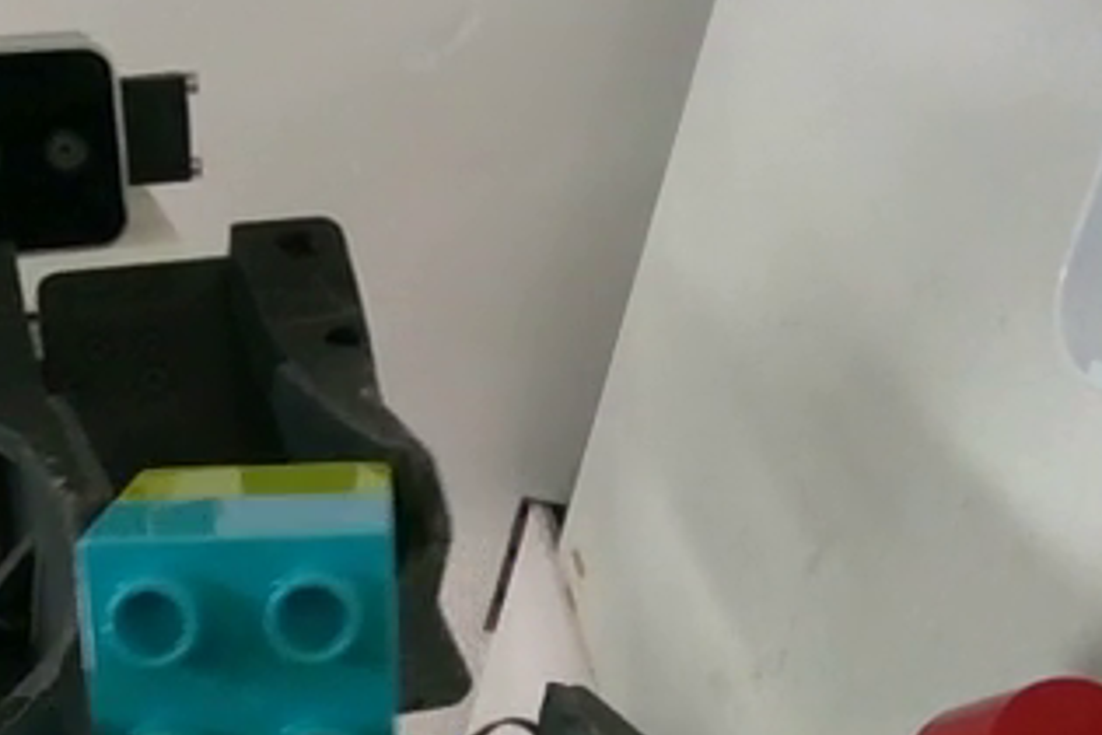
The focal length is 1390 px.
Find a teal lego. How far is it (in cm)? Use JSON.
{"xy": [239, 589], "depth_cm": 12.3}
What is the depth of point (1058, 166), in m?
0.33
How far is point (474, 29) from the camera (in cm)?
68.7
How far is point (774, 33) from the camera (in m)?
0.53
